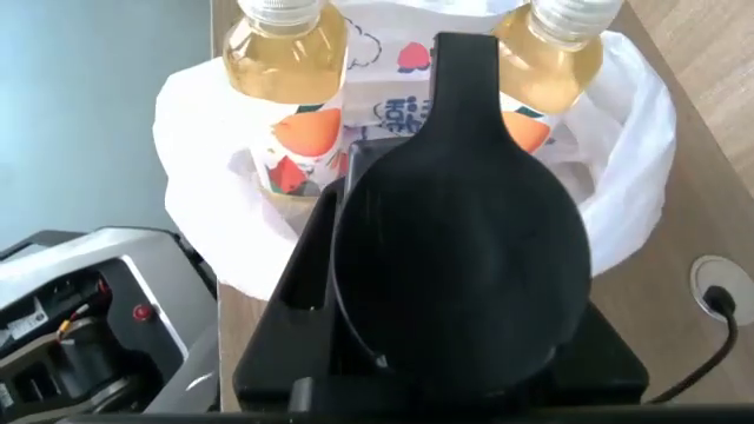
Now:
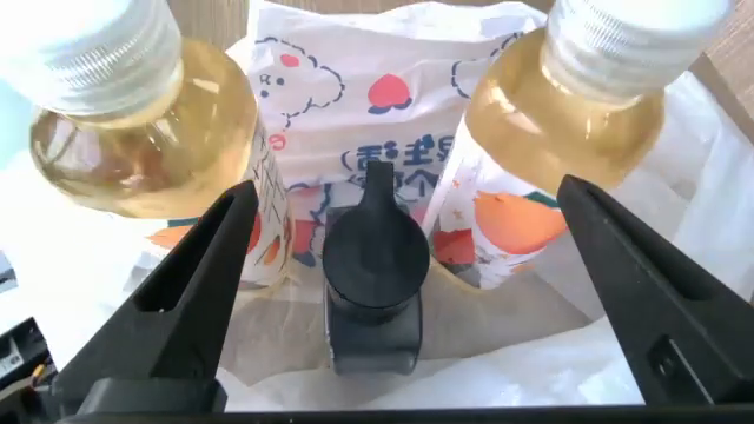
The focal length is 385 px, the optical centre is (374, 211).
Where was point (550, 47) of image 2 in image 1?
[532, 13]
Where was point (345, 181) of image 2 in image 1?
[377, 126]
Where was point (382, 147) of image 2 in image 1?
[405, 101]
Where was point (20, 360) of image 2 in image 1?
[45, 318]
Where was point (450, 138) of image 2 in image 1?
hidden
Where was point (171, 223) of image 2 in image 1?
[300, 108]
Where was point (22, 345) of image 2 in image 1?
[47, 304]
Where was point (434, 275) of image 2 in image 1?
hidden
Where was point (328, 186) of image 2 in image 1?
[364, 128]
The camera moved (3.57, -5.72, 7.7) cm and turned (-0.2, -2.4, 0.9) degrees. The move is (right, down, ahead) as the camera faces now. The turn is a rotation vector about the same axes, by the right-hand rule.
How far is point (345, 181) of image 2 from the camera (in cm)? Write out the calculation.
Same point in image 1: (377, 126)
Lens distortion: small
Without the rotation = (377, 126) rotated by (0.2, 2.4, -0.9) degrees = (392, 124)
Shift in y = 124 - 181 = -57 px
Pixels from centre = 124 - 211 = -87 px
Depth = (focal length · move down - pixels from centre · move ahead) / shift = (385 · (-5.72) - (-87) · 7.7) / (-57) = (-2202.2 - (-669.9)) / (-57) = -1532.3 / (-57) = 26.9 cm
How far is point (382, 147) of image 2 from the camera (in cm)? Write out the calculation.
Same point in image 1: (405, 101)
Lens distortion: small
Without the rotation = (405, 101) rotated by (0.2, 2.4, -0.9) degrees = (420, 98)
Shift in y = 98 - 147 = -49 px
Pixels from centre = 98 - 211 = -113 px
Depth = (focal length · move down - pixels from centre · move ahead) / shift = (385 · (-5.72) - (-113) · 7.7) / (-49) = (-2202.2 - (-870.1)) / (-49) = -1332.1 / (-49) = 27.2 cm
